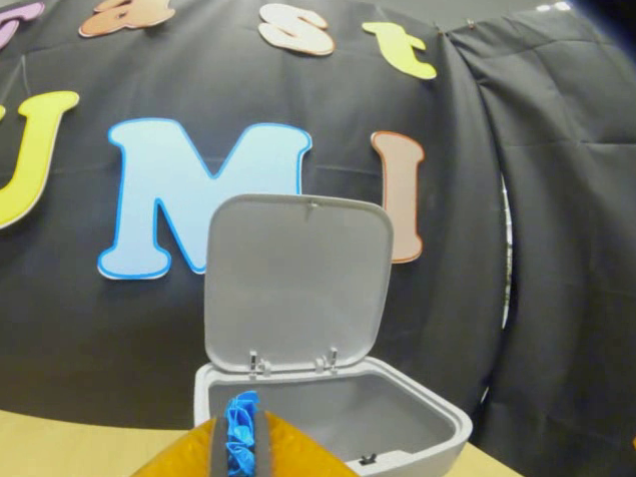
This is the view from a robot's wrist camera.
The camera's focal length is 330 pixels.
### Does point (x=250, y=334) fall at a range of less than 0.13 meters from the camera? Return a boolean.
false

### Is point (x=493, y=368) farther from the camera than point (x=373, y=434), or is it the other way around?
point (x=493, y=368)

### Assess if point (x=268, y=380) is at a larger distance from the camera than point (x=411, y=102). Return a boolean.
false

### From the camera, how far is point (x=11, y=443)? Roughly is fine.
0.26 meters

